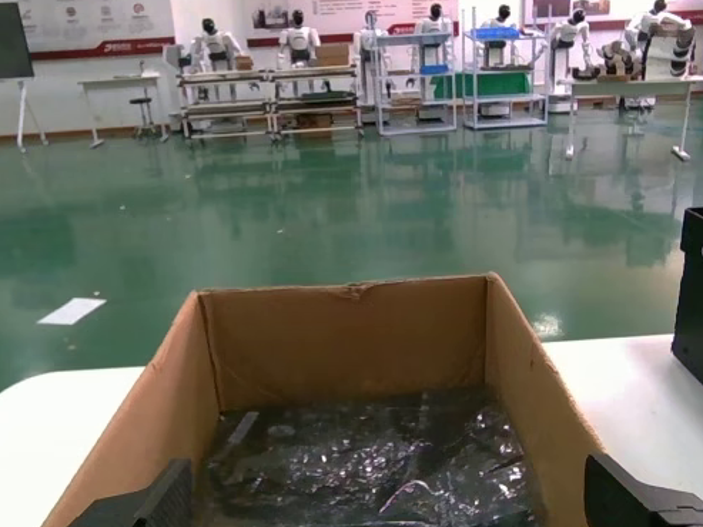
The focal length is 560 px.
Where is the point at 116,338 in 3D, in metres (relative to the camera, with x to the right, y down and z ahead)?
(-1.068, 0.338, 2.588)

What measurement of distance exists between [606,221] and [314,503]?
3462 mm

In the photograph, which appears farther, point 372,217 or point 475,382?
point 372,217

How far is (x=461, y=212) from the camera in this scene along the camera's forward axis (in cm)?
380.4

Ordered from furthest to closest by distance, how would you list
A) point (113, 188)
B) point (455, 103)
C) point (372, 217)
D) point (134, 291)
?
point (455, 103)
point (113, 188)
point (372, 217)
point (134, 291)

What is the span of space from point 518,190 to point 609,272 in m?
1.54

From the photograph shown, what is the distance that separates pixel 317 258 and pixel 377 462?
283.6 centimetres

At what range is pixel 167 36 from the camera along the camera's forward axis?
680.4 centimetres

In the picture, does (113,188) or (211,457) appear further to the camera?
(113,188)

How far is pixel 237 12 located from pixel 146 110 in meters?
1.66

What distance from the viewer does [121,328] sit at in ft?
8.76

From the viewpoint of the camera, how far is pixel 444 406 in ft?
1.51

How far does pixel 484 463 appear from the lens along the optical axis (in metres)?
0.40

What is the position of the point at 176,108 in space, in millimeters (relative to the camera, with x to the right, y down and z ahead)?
(-2191, -1939, 6978)

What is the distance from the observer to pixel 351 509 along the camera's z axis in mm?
390

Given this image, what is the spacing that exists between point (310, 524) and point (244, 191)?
4.49m

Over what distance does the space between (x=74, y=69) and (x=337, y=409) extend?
7709mm

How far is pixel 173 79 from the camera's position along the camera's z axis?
682.8 centimetres

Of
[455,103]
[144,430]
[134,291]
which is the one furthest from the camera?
[455,103]

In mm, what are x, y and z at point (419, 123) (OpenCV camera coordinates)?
(854, -1751, 6881)

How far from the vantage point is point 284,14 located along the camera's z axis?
6.88 meters

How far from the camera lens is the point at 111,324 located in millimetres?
2712

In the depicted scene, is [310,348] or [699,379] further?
[699,379]
